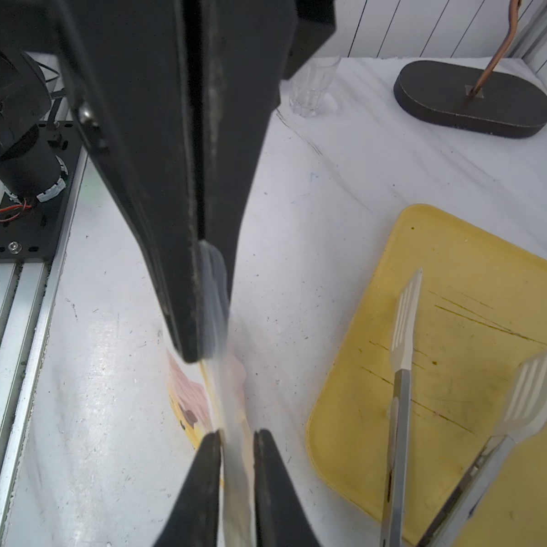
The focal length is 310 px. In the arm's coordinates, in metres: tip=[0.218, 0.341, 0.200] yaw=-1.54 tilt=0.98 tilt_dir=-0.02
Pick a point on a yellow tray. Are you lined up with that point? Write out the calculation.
Yellow tray: pixel (475, 293)
Spot straight below the gripper: (218, 455)
Gap right in the image ≈ 0.266 m
Gap up in the image ≈ 0.144 m
Image right, in the arm's axes = (cos(yaw), sin(yaw)) = (cos(-1.54), sin(-1.54)) = (0.031, -1.000)
Image up, in the arm's axes = (-sin(yaw), cos(yaw)) = (1.000, 0.031)
Move = gap right × image right + gap up × image up = 0.266 × (0.031, -1.000) + 0.144 × (1.000, 0.031) = (0.152, -0.262) m
Goal = tip + move = (0.218, 0.341) + (0.152, -0.262) = (0.370, 0.079) m
Length of the move = √(0.152² + (-0.262)²) = 0.303 m
Lined up (within 0.02 m)? 0.303 ≥ 0.02, so no
